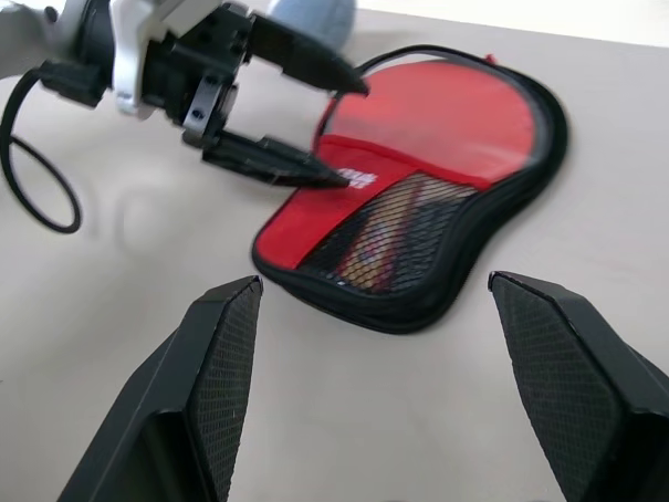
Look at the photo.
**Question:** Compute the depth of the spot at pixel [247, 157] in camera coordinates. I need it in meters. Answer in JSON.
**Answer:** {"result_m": 0.240}

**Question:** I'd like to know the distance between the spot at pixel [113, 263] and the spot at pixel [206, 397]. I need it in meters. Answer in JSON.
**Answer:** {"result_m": 0.231}

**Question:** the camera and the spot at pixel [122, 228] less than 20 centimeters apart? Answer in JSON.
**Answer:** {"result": false}

